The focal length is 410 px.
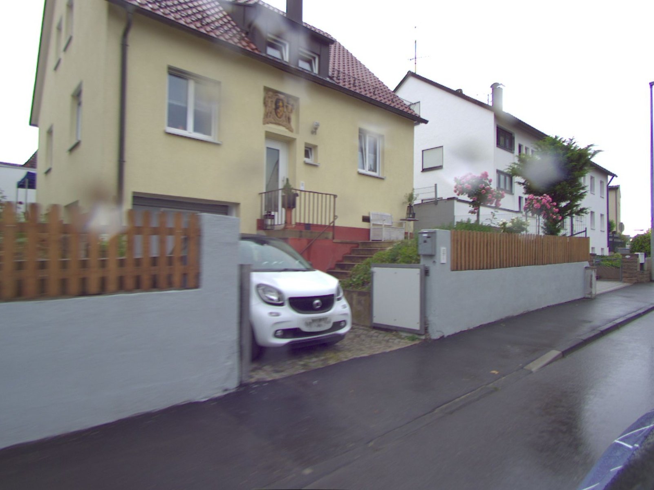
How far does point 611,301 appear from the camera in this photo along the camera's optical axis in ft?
34.5

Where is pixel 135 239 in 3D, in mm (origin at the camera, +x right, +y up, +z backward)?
(-1553, 41, -3209)

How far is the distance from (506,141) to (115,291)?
21.4 metres

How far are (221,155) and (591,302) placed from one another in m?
9.29

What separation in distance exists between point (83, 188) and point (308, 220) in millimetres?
5262

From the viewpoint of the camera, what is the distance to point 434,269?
6.41m

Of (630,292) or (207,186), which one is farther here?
(630,292)

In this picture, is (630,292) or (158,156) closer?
(158,156)

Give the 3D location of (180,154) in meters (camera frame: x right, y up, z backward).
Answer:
(-3.09, 1.84, -8.35)

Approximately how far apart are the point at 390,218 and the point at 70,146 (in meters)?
9.03

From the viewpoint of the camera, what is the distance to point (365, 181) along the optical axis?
1229cm

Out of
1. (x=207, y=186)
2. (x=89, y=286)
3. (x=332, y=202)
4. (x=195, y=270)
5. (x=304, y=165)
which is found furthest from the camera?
(x=332, y=202)

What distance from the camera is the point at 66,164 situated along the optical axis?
9.71 m

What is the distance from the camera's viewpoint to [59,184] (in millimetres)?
10444

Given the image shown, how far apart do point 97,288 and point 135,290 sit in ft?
0.97

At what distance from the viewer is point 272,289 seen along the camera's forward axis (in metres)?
4.96

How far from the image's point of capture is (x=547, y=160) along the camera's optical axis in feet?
36.8

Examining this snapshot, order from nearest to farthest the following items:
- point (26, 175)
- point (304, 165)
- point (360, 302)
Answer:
point (360, 302) < point (304, 165) < point (26, 175)

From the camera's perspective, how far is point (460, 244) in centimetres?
684

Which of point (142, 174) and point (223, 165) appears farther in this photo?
point (223, 165)

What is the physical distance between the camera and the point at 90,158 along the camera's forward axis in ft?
26.0

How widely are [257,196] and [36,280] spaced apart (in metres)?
7.02

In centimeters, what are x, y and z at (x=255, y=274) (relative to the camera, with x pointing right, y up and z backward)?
(-87, -35, -489)
